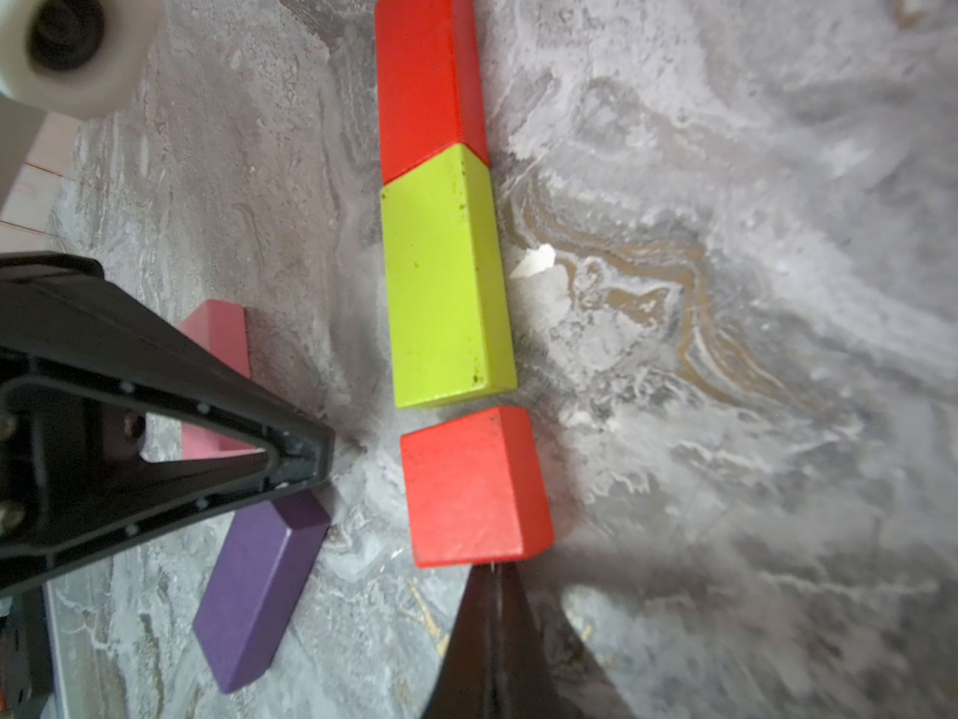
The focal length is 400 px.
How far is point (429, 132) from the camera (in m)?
0.108
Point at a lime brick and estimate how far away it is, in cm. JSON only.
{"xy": [452, 353], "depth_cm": 9.6}
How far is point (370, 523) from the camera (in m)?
0.124
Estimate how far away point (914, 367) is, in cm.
6.6
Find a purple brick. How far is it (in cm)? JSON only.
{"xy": [276, 530], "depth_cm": 12.3}
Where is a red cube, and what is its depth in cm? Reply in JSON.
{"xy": [476, 492], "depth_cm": 8.7}
